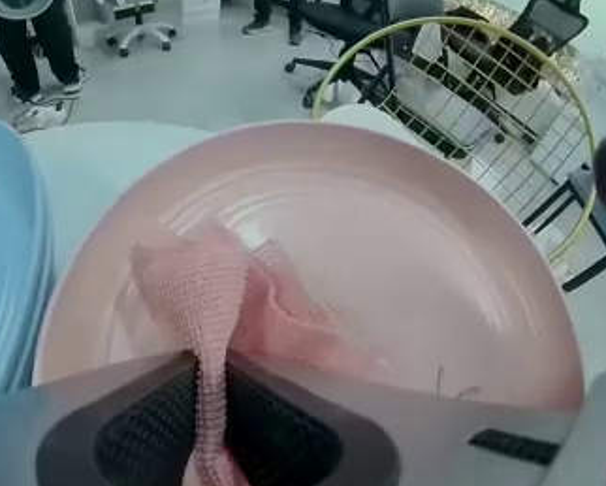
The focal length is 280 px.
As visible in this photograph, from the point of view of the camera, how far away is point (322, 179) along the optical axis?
0.169m

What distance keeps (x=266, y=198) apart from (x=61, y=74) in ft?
5.639

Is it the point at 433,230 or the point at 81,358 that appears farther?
the point at 433,230

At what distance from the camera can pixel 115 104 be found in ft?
3.660

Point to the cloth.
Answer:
[238, 283]

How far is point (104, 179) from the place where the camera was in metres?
0.147

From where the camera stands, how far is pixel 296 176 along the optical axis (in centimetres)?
16.5

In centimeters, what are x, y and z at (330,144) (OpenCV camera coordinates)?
(1.7, -5.6, 16.3)

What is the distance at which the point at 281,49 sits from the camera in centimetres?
178.7

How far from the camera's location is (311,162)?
0.166 m

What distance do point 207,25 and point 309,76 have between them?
1.065m

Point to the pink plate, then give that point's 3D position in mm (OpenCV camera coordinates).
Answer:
(437, 243), at (83, 2, 180)

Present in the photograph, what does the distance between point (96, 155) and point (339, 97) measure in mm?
1624

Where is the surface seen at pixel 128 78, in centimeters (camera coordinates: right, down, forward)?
(-94.5, -95.8, 125.3)

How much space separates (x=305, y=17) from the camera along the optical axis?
1.150 metres

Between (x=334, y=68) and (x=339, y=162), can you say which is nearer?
(x=339, y=162)

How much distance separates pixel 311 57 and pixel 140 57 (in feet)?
3.888

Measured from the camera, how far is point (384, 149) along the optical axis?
170mm

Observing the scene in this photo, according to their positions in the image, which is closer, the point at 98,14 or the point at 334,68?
the point at 334,68
